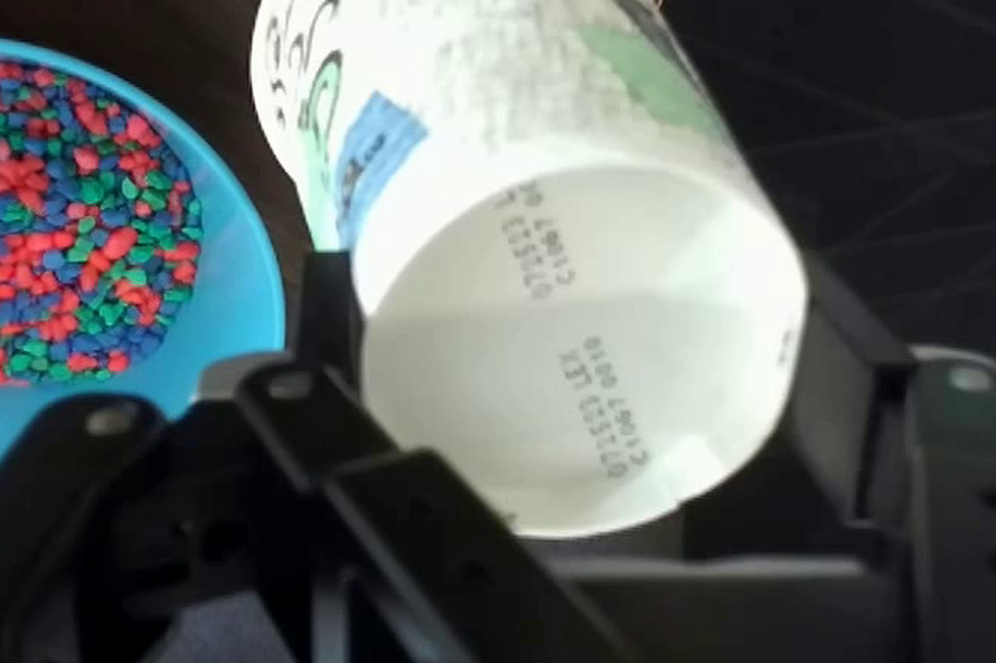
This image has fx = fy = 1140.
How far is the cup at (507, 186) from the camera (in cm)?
16.2
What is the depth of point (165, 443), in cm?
11.6
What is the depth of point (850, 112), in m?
1.557
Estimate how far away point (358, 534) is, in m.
0.092
